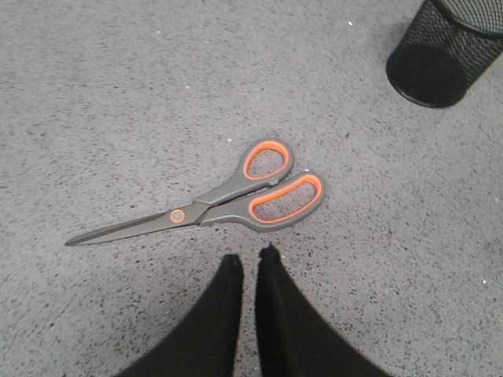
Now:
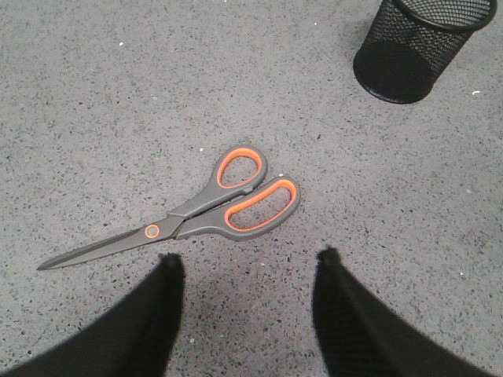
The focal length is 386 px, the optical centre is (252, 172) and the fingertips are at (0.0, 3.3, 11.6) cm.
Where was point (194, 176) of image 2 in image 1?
[220, 165]
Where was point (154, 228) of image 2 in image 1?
[179, 214]
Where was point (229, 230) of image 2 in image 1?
[252, 221]
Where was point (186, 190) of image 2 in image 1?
[212, 178]
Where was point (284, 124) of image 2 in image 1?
[313, 120]
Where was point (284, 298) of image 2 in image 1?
[302, 292]
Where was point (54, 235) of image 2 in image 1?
[83, 212]
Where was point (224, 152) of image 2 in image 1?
[252, 144]
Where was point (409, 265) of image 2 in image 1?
[431, 269]
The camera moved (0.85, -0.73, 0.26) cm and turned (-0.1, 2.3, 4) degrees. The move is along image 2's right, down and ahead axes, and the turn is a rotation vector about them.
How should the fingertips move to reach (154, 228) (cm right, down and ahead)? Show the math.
Match in image 1: (179, 214)
Lens distortion: small
Corrected for the turn = (179, 214) rotated by (0.1, -2.3, -4) degrees = (166, 219)
Shift in x = 166 - 154 = 12 px
Pixels from centre = 166 - 252 = -86 px
Depth = (focal length * move right - pixels from centre * move ahead) / shift = (386 * 0.85 - (-86) * 0.26) / 12 = (328.1 - (-22.36)) / 12 = 350.46 / 12 = 29.2 cm
Right of the camera = (x - centre x) * depth / focal length = (154 - 252) * 29.2 / 386 = -7.4 cm
Down from the camera = (y - centre y) * depth / focal length = (228 - 172) * 29.2 / 386 = 4.2 cm
Offset = (right, down, depth) - fingertips = (-7.4, 4.2, 29.2) - (0.0, 3.3, 11.6) = (-7.4, 0.9, 17.6) cm
Would the fingertips close on that exact spot? no
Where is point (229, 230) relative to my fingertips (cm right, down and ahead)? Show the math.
Match in image 1: (252, 221)
Lens distortion: small
Corrected for the turn = (252, 221) rotated by (0.1, -2.3, -4) degrees = (240, 221)
Shift in x = 240 - 229 = 11 px
Pixels from centre = 240 - 252 = -12 px
Depth = (focal length * move right - pixels from centre * move ahead) / shift = (386 * 0.85 - (-12) * 0.26) / 11 = (328.1 - (-3.12)) / 11 = 331.22 / 11 = 30.1 cm
Right of the camera = (x - centre x) * depth / focal length = (229 - 252) * 30.1 / 386 = -1.8 cm
Down from the camera = (y - centre y) * depth / focal length = (230 - 172) * 30.1 / 386 = 4.5 cm
Offset = (right, down, depth) - fingertips = (-1.8, 4.5, 30.1) - (0.0, 3.3, 11.6) = (-1.8, 1.2, 18.5) cm
Would the fingertips close on that exact spot? no
